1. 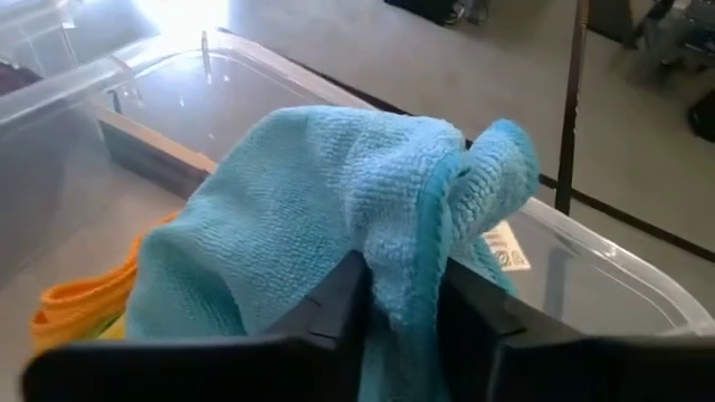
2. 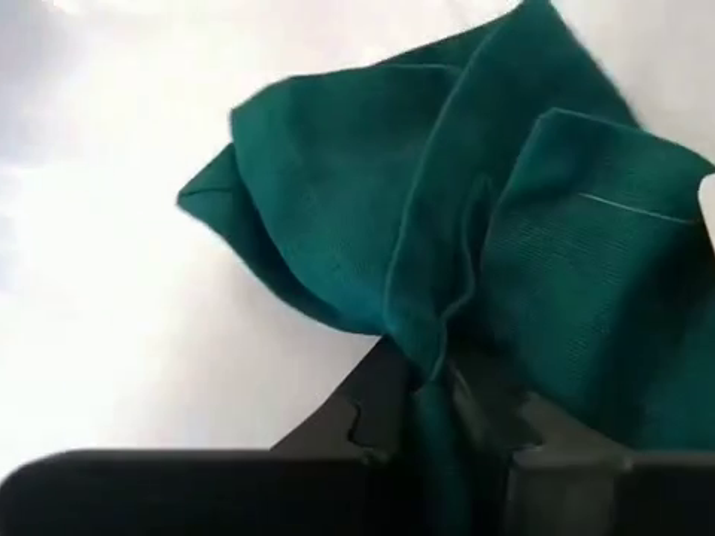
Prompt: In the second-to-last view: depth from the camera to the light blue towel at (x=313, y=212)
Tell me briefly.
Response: 4.6 inches, roughly.

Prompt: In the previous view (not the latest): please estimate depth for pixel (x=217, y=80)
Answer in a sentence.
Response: It's roughly 13.5 inches from the lens.

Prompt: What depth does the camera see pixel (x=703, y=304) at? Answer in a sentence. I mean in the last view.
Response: Its depth is about 4.5 inches.

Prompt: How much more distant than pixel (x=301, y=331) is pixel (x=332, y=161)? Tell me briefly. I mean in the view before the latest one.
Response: Approximately 2.1 inches.

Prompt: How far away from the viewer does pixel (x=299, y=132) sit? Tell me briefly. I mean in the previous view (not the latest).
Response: Close to 5.0 inches.

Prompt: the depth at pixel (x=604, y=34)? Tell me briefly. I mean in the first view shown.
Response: Looks like 82.8 inches.

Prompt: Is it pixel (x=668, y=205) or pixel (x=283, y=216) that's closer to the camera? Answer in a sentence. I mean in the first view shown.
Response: Pixel (x=283, y=216) is closer to the camera.

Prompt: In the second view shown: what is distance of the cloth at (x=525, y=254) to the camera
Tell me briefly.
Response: Around 4.4 inches.

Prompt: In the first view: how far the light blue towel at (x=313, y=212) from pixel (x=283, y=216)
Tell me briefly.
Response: Approximately 0.4 inches.

